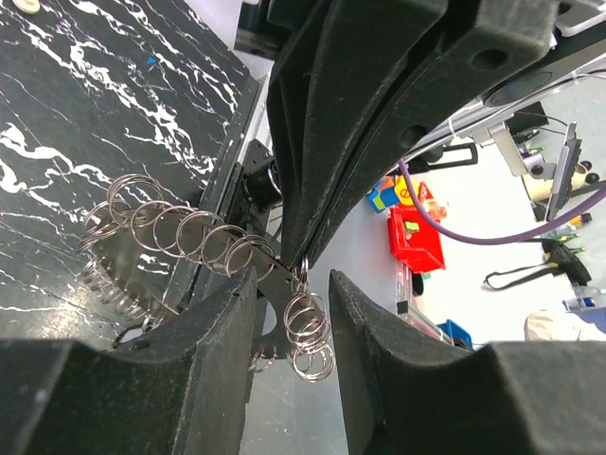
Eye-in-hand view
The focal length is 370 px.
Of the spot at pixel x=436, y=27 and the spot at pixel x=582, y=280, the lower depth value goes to the spot at pixel x=436, y=27.
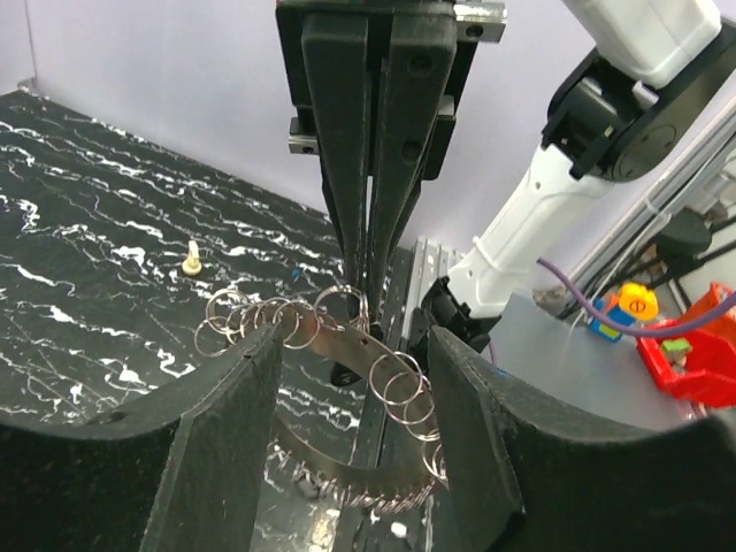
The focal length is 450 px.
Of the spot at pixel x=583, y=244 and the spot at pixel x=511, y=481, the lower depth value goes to the spot at pixel x=511, y=481.
